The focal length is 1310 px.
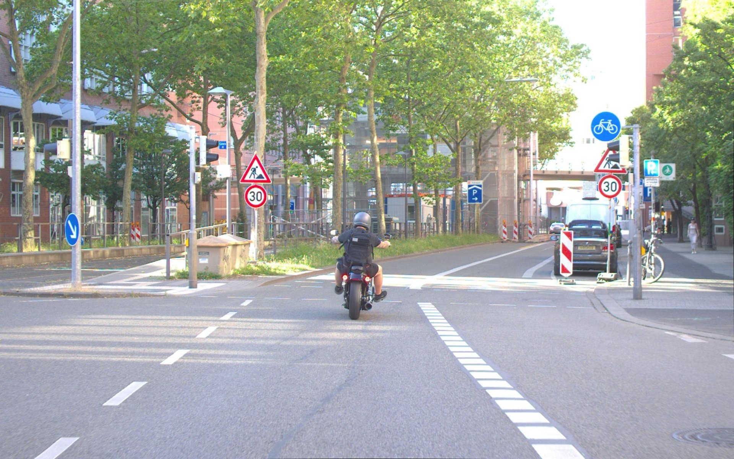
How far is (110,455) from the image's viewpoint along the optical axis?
8.02 meters

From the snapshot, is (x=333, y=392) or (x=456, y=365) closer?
(x=333, y=392)

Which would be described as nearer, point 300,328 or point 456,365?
point 456,365

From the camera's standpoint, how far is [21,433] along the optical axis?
28.9 feet

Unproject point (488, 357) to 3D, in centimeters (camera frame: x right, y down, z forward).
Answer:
(134, 142, 1416)

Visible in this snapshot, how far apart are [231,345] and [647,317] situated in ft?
26.4

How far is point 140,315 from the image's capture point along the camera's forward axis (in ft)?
63.1

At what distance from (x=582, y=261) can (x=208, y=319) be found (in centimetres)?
1479

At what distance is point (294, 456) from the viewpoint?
804 cm

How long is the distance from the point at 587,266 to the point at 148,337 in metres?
22.1

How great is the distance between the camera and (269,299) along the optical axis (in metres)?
23.6

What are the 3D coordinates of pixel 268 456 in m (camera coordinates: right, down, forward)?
(-0.59, 1.42, 8.05)

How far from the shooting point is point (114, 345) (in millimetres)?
14978

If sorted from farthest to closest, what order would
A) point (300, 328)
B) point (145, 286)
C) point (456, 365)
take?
point (145, 286) > point (300, 328) > point (456, 365)

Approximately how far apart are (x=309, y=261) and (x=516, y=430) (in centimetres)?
2775

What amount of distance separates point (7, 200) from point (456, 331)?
6309 cm

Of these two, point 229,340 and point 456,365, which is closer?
point 456,365

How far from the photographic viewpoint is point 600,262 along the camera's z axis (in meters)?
35.6

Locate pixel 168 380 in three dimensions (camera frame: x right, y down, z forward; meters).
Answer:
(-1.74, 1.37, 11.61)

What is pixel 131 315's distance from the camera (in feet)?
62.9

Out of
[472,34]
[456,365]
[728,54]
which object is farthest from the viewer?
[472,34]

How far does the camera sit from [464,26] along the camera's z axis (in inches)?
2192

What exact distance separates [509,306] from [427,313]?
259cm
